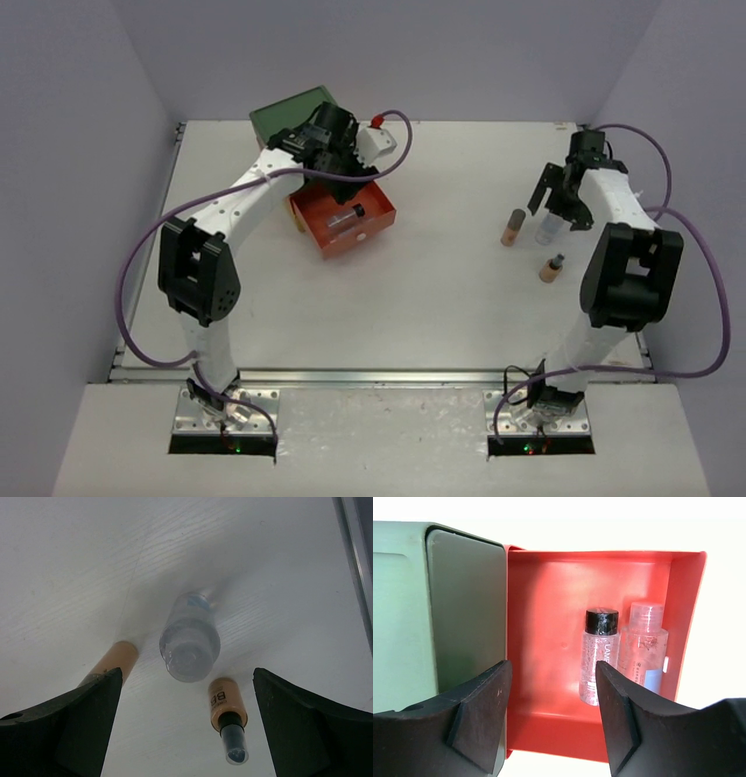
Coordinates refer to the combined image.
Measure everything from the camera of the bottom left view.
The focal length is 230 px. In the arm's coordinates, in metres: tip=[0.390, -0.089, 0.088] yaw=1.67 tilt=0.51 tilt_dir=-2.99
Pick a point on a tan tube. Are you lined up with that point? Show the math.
Tan tube: at (112, 661)
Going straight down, the gripper lands at: (186, 674)
Offset right in the picture: about -0.070 m
Offset up in the picture: about -0.016 m (measured parallel to the ground, though from here the point appears above the landing spot)
Picture right, in the arm's axes = (cos(yaw), sin(yaw)) = (cos(1.67), sin(1.67)) = (-0.099, 0.995)
Picture up, in the arm's axes = (-sin(yaw), cos(yaw)) = (-0.995, -0.099)
Move = offset right * picture right + offset up * picture up = -0.070 * (-0.099, 0.995) + (-0.016) * (-0.995, -0.099) = (0.023, -0.068) m
Target = tip + move = (0.390, -0.089) + (0.023, -0.068) = (0.413, -0.157) m
Distance to move = sqrt(0.023^2 + (-0.068)^2) = 0.072 m
Lined up (within 0.02 m)? 0.072 >= 0.02, so no
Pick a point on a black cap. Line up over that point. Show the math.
Black cap: at (228, 716)
Going straight down, the gripper lands at: (186, 674)
Offset right in the picture: about 0.037 m
Offset up in the picture: about -0.066 m
Picture right, in the arm's axes = (cos(yaw), sin(yaw)) = (cos(1.67), sin(1.67)) = (-0.099, 0.995)
Picture up, in the arm's axes = (-sin(yaw), cos(yaw)) = (-0.995, -0.099)
Move = offset right * picture right + offset up * picture up = 0.037 * (-0.099, 0.995) + (-0.066) * (-0.995, -0.099) = (0.062, 0.043) m
Target = tip + move = (0.390, -0.089) + (0.062, 0.043) = (0.452, -0.046) m
Distance to move = sqrt(0.062^2 + 0.043^2) = 0.075 m
Lined up before moving (within 0.02 m)? 0.075 >= 0.02, so no
